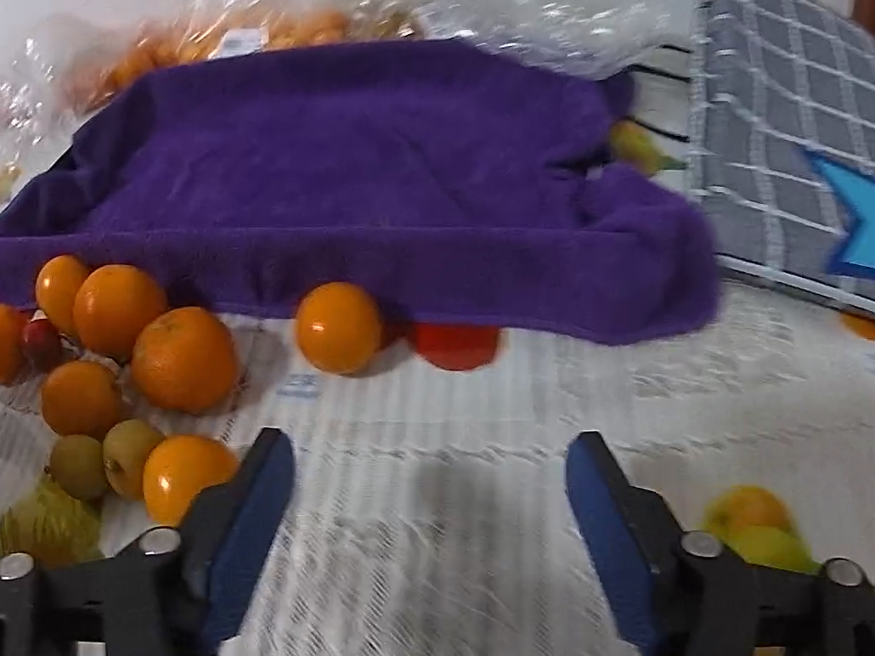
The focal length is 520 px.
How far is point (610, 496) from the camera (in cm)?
8.8
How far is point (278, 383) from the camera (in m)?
0.192
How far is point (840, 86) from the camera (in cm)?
25.9
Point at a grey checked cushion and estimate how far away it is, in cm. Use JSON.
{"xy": [788, 77], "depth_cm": 26.7}
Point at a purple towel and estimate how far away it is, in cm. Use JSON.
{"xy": [425, 172], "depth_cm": 25.6}
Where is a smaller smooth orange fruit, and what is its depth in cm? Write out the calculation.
Position in the image: (340, 330)
Endpoints: (338, 282), (338, 373)
Apparent size = 373 - 282 = 91 px
Actual size ≈ 3.3 cm
Distance from the camera = focal length × actual size / apparent size = 520 × 3.3 / 91 = 18.9 cm
